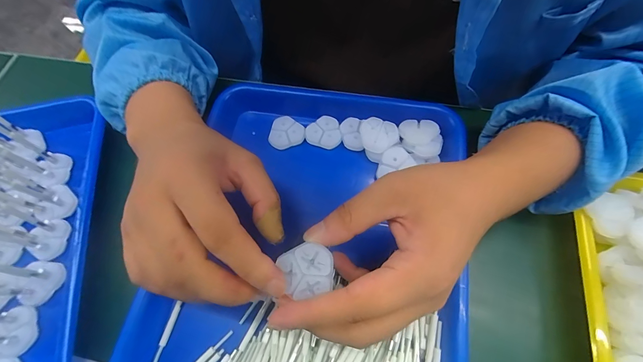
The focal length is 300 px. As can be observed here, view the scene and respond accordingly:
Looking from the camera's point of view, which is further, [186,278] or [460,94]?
[460,94]

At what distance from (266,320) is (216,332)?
0.041 meters

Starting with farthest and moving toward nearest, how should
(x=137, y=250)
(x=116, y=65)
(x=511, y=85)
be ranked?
(x=511, y=85)
(x=116, y=65)
(x=137, y=250)

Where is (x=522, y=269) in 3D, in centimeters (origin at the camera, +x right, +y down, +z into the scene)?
(17.8, 7.8, 26.6)

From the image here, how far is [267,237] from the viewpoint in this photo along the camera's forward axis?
0.674 ft

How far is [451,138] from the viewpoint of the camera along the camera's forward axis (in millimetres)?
281

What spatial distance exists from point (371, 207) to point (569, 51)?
0.753 feet

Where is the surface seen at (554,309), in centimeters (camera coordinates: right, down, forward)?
(18.6, 10.3, 24.1)

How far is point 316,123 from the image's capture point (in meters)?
0.311

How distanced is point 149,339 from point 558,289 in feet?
1.080

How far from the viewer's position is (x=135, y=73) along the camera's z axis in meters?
0.261

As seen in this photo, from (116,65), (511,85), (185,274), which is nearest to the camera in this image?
(185,274)

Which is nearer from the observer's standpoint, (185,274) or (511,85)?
(185,274)

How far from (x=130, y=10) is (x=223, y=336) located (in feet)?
1.039

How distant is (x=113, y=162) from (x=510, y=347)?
41.5 centimetres

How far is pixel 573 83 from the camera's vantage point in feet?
0.713

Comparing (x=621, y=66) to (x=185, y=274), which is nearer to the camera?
(x=185, y=274)

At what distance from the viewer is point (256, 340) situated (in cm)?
23.6

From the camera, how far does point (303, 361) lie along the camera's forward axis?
0.222m

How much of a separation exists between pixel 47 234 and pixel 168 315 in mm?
145

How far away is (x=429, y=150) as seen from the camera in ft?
0.916

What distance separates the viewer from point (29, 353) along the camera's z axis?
0.246 m

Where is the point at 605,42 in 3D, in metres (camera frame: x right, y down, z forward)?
(0.218, -0.106, 0.231)
